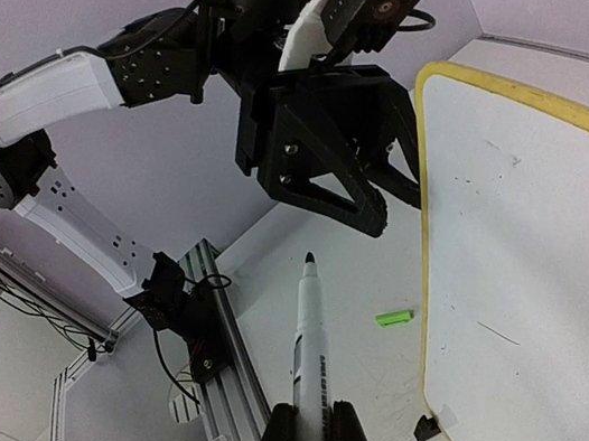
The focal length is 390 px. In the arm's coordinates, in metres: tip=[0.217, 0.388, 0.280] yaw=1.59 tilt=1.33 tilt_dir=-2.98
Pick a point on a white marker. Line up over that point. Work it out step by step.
White marker: pixel (314, 346)
Where the gripper would land: (323, 415)
Error right in the image ≈ -0.001 m
Error up in the image ≈ 0.019 m
Image right, in the arm's axes = (cos(yaw), sin(yaw)) = (cos(1.59), sin(1.59)) = (-0.019, 1.000)
Image up, in the arm's axes = (-sin(yaw), cos(yaw)) = (-1.000, -0.019)
Move = error right · image right + error up · image up = -0.001 · (-0.019, 1.000) + 0.019 · (-1.000, -0.019) = (-0.019, -0.001) m
Goal = tip + move = (0.217, 0.388) + (-0.019, -0.001) = (0.198, 0.387) m
Distance to move = √((-0.019)² + (-0.001)²) = 0.019 m
Already lined up (within 0.02 m)? 0.019 < 0.02, so yes
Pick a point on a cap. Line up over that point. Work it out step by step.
Cap: pixel (393, 318)
Where the gripper would land: (323, 415)
Error right in the image ≈ -0.063 m (measured parallel to the ground, though from here the point appears right of the landing spot)
Error up in the image ≈ 0.204 m
Image right, in the arm's axes = (cos(yaw), sin(yaw)) = (cos(1.59), sin(1.59)) = (-0.019, 1.000)
Image up, in the arm's axes = (-sin(yaw), cos(yaw)) = (-1.000, -0.019)
Move = error right · image right + error up · image up = -0.063 · (-0.019, 1.000) + 0.204 · (-1.000, -0.019) = (-0.203, -0.067) m
Goal = tip + move = (0.217, 0.388) + (-0.203, -0.067) = (0.014, 0.321) m
Distance to move = √((-0.203)² + (-0.067)²) = 0.214 m
Already lined up (within 0.02 m)? 0.214 ≥ 0.02, so no
